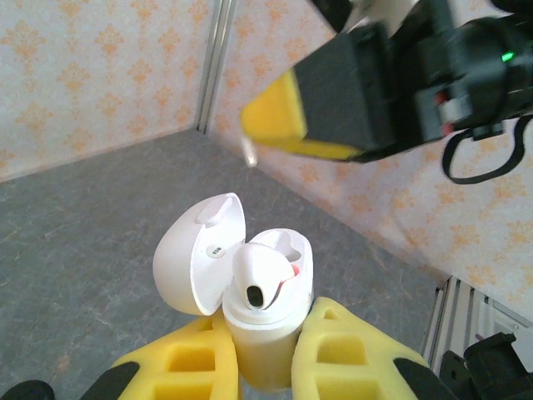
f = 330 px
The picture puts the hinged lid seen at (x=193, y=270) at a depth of 7.2 cm.
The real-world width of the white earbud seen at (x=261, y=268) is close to 1.3 cm.
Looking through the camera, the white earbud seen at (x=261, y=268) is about 7.3 cm away.
